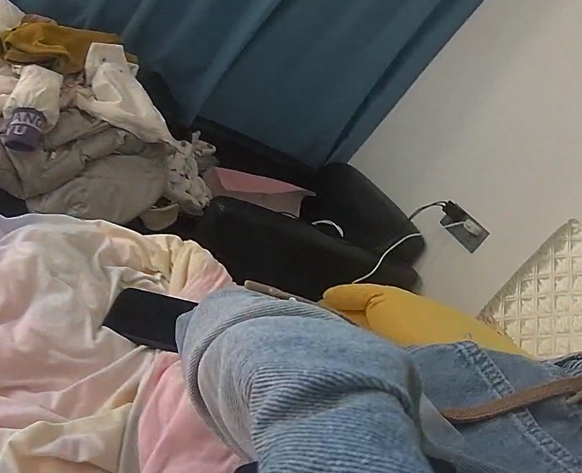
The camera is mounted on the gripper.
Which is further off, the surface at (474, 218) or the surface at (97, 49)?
surface at (474, 218)
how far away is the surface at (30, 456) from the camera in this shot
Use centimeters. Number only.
24.7
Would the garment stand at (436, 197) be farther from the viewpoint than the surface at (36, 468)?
Not visible.
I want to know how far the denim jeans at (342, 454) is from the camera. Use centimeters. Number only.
6.9
